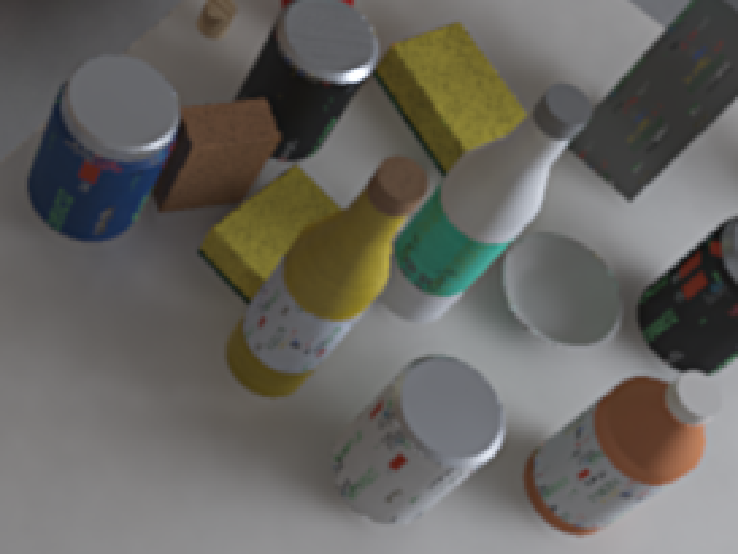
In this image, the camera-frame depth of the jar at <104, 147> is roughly 91 cm.
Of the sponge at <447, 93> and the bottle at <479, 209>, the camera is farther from the sponge.
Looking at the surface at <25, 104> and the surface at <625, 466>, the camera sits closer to the surface at <625, 466>.
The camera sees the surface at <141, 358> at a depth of 98 cm.
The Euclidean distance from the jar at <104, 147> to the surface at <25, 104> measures 132 cm.
